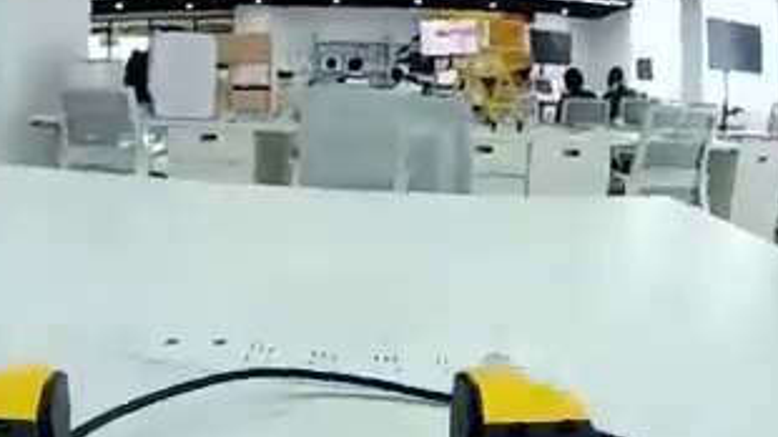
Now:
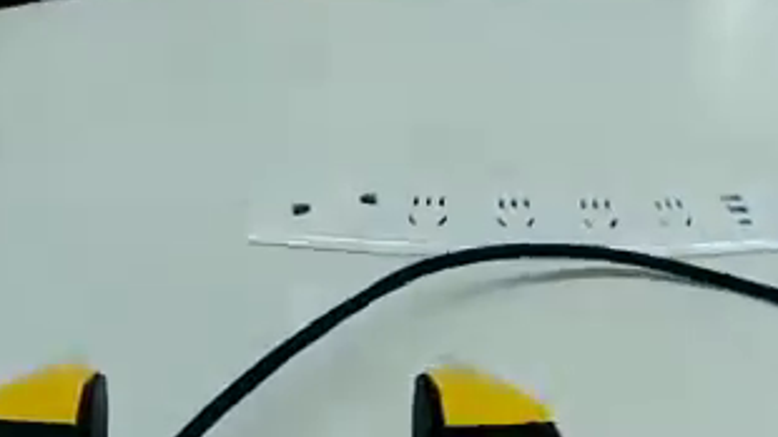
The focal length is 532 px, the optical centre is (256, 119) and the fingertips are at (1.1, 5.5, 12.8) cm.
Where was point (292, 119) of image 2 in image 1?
[178, 287]
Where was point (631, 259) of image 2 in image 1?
[439, 397]
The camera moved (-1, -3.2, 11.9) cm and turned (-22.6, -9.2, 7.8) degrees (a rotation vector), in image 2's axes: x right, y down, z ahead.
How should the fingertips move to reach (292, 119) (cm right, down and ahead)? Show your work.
Match in image 1: (178, 287)
Lens distortion: too large to triangulate
Estimated depth ≈ 35.3 cm
Right of the camera = (x - centre x) · depth / focal length = (292 - 256) · 35.3 / 532 = 2.4 cm
Down from the camera = (y - centre y) · depth / focal length = (119 - 119) · 35.3 / 532 = 0.0 cm
From the fingertips = (right, down, depth) - fingertips = (2.4, 0.0, 35.3) - (1.1, 5.5, 12.8) = (1.3, -5.5, 22.5) cm
Is that point where the fingertips would close? no
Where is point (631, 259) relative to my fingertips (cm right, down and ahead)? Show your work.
Match in image 1: (439, 397)
Lens distortion: too large to triangulate
Estimated depth ≈ 17.1 cm
Right of the camera ≈ 15.2 cm
Down from the camera ≈ 5.7 cm
From the fingertips = (right, down, depth) - fingertips = (15.2, 5.7, 17.1) - (1.1, 5.5, 12.8) = (14.1, 0.2, 4.3) cm
Is that point where the fingertips would close? no
